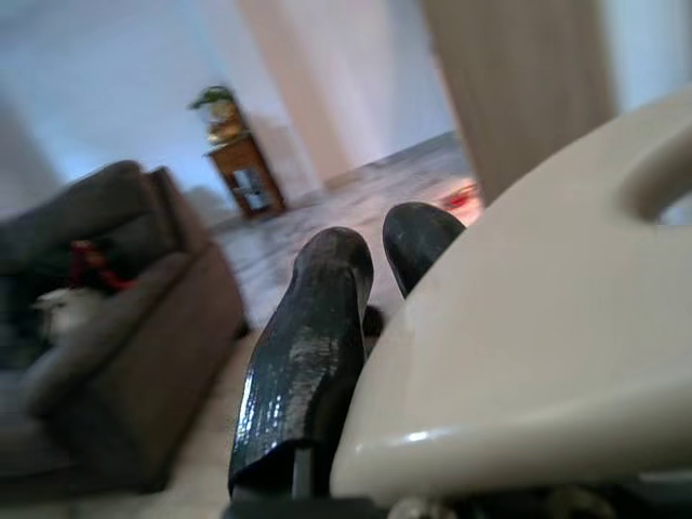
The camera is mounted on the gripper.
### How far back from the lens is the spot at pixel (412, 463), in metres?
approximately 0.064 m

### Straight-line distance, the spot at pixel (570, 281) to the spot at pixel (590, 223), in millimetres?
approximately 12 mm

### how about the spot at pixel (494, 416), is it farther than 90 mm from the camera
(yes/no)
no

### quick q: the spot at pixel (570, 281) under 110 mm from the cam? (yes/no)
yes

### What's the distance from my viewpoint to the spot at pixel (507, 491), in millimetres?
approximately 60 mm

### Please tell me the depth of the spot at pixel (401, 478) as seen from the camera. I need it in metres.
approximately 0.065 m

